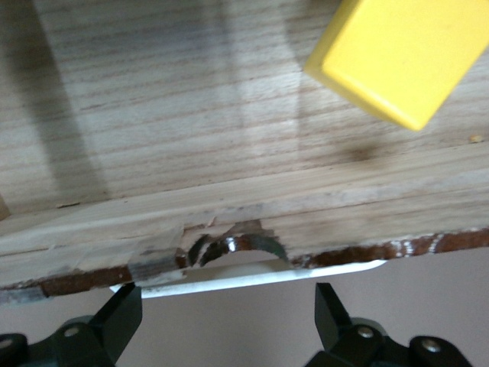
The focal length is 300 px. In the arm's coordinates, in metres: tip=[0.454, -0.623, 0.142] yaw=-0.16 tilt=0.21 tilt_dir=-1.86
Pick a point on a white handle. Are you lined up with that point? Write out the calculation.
White handle: pixel (251, 274)
Going straight down, the gripper lands at: (232, 265)
Gap right in the image ~ 0.013 m
Gap up in the image ~ 0.008 m (measured in the arm's xy plane; from this camera angle, the point appears below the landing spot)
Image right, in the arm's axes = (cos(yaw), sin(yaw)) = (cos(-0.16), sin(-0.16)) = (0.987, -0.159)
Image up, in the arm's axes = (-sin(yaw), cos(yaw)) = (0.159, 0.987)
Move = gap right * image right + gap up * image up = 0.013 * (0.987, -0.159) + 0.008 * (0.159, 0.987) = (0.014, 0.006) m
Target = tip + move = (0.454, -0.623) + (0.014, 0.006) = (0.468, -0.617) m
Length of the move = sqrt(0.014**2 + 0.006**2) = 0.015 m
Lined up (within 0.02 m)? 0.015 < 0.02, so yes
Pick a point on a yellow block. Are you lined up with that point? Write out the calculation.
Yellow block: pixel (396, 61)
Going straight down, the gripper lands at: (232, 265)
Gap right in the image ~ 0.069 m
Gap up in the image ~ 0.119 m
Image right, in the arm's axes = (cos(yaw), sin(yaw)) = (cos(-0.16), sin(-0.16)) = (0.987, -0.159)
Image up, in the arm's axes = (-sin(yaw), cos(yaw)) = (0.159, 0.987)
Move = gap right * image right + gap up * image up = 0.069 * (0.987, -0.159) + 0.119 * (0.159, 0.987) = (0.087, 0.106) m
Target = tip + move = (0.454, -0.623) + (0.087, 0.106) = (0.541, -0.517) m
Length of the move = sqrt(0.087**2 + 0.106**2) = 0.137 m
Lined up (within 0.02 m)? 0.137 >= 0.02, so no
